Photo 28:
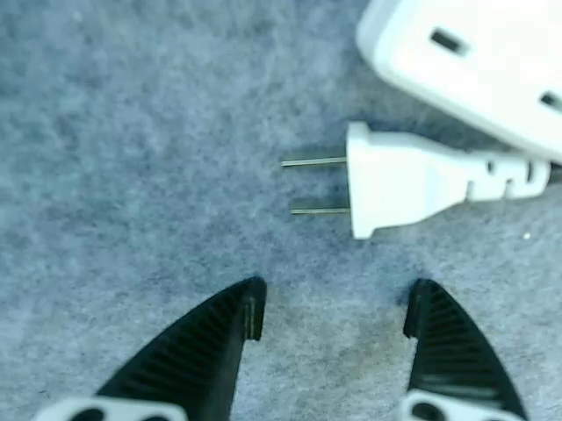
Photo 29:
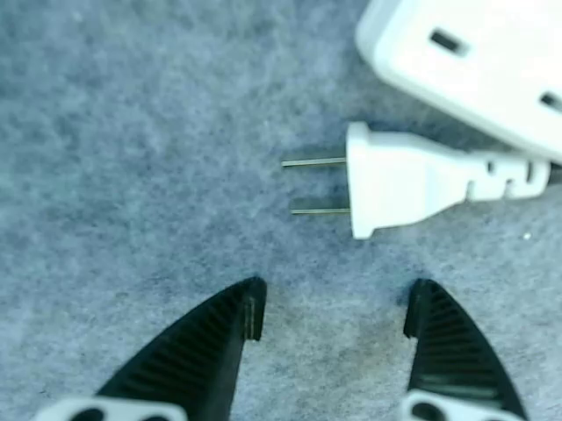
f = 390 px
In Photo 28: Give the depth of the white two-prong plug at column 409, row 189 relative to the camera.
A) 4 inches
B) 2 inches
A)
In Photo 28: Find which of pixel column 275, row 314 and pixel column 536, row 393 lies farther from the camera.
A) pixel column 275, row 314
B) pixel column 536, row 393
B)
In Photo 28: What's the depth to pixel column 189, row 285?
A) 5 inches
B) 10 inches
A)
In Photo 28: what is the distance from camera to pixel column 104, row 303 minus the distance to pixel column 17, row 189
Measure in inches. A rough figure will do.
1 inch
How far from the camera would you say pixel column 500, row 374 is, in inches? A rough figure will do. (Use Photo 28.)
3 inches
